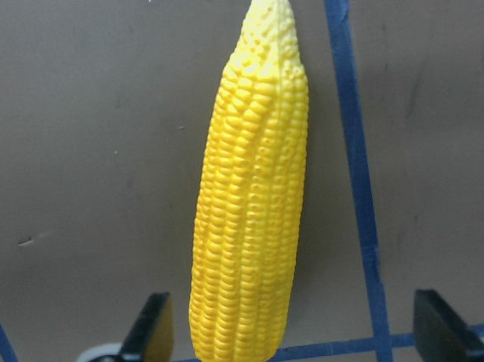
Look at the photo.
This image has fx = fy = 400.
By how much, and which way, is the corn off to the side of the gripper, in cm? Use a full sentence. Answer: I need to move sideways to line up with the corn, and the move is 1.5cm left.
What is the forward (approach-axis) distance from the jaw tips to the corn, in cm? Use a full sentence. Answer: The forward offset of the corn from the gripper's fingertips along the tool axis is 0.9cm.
